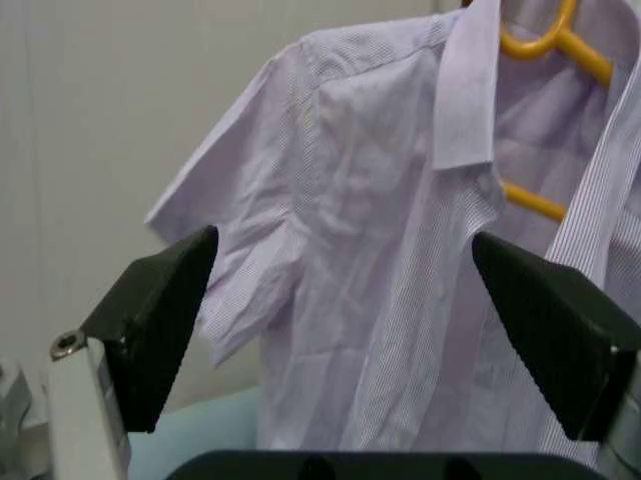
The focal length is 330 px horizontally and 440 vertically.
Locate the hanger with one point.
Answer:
(546, 45)

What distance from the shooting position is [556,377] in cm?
8.9

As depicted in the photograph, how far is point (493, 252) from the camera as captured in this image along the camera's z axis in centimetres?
11.4
